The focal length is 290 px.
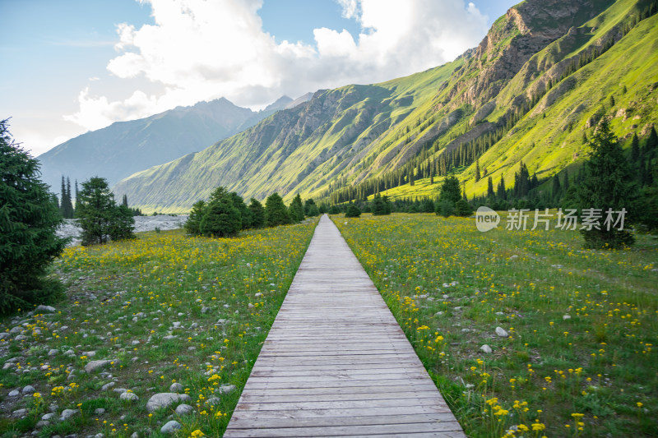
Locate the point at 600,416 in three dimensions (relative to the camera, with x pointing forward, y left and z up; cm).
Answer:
(502, -477, -347)

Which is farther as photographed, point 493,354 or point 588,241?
point 588,241

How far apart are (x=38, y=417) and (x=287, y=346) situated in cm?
482

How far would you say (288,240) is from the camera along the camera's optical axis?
1056 inches

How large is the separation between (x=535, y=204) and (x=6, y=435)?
95.1 metres

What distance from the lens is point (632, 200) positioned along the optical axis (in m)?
18.7

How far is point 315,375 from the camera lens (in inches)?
248

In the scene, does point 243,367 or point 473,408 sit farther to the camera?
point 243,367

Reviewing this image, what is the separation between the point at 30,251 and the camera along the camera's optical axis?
9836 mm

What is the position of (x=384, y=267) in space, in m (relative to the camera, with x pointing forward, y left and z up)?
(15.88, -3.08, -2.69)

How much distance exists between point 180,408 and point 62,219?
1036cm

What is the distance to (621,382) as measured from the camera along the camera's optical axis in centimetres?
571

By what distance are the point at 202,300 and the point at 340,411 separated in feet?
26.5

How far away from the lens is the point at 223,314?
10.1 m

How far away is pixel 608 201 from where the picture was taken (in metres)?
19.1

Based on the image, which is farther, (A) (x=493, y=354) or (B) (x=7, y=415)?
(A) (x=493, y=354)

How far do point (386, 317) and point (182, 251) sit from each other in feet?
57.1

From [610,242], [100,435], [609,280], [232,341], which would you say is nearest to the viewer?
[100,435]

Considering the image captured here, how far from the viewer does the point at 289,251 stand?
69.6ft

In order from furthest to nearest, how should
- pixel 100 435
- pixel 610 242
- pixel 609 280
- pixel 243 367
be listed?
1. pixel 610 242
2. pixel 609 280
3. pixel 243 367
4. pixel 100 435

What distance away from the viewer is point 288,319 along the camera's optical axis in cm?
938

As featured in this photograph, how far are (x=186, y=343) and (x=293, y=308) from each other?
139 inches

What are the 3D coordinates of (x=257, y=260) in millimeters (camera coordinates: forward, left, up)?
(18141, 4511, -2660)
